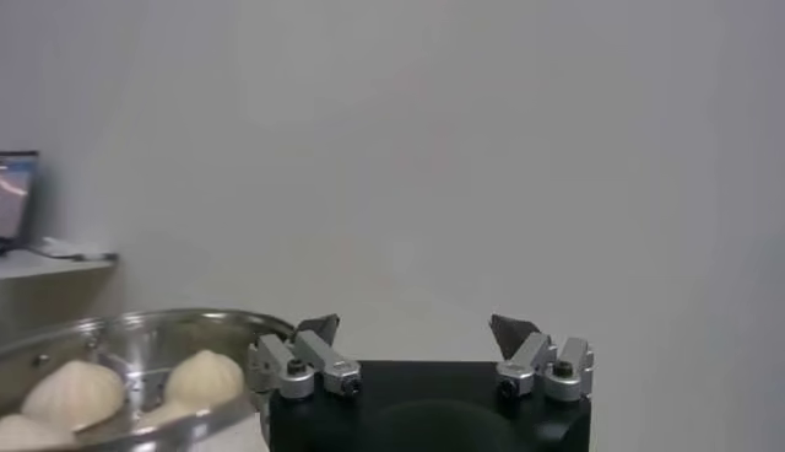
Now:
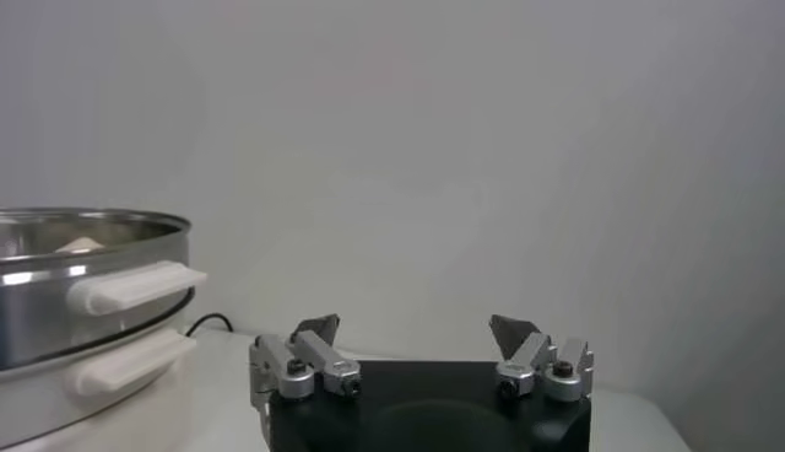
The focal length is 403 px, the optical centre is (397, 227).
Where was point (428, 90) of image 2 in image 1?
[561, 170]
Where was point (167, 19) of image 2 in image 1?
[289, 109]
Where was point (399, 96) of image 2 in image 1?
[525, 177]
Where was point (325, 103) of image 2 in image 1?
[441, 186]
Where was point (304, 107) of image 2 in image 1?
[419, 190]
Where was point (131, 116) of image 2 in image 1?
[256, 200]
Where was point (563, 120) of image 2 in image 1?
[753, 204]
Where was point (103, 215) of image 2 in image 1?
[224, 316]
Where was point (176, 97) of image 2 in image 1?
[294, 182]
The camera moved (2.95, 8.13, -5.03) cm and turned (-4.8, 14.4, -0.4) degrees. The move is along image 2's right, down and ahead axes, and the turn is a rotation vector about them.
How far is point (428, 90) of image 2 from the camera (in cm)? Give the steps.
Same point in image 1: (561, 170)
Lens distortion: small
With the camera's turn undone = (561, 170) rotated by (4.8, -14.4, 0.4) degrees = (454, 141)
Shift in y = 141 - 90 = 51 px
Pixels from centre = 141 - 227 = -86 px
Depth = (focal length * move down - pixels from centre * move ahead) / shift = (403 * 8.13 - (-86) * (-5.03)) / 51 = (3276.39 - 432.58) / 51 = 2843.81 / 51 = 55.8 cm
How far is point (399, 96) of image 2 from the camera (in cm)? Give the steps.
Same point in image 1: (525, 177)
Lens distortion: small
With the camera's turn undone = (525, 177) rotated by (4.8, -14.4, 0.4) degrees = (421, 146)
Shift in y = 146 - 96 = 50 px
Pixels from centre = 146 - 227 = -81 px
Depth = (focal length * move down - pixels from centre * move ahead) / shift = (403 * 8.13 - (-81) * (-5.03)) / 50 = (3276.39 - 407.43) / 50 = 2868.96 / 50 = 57.4 cm
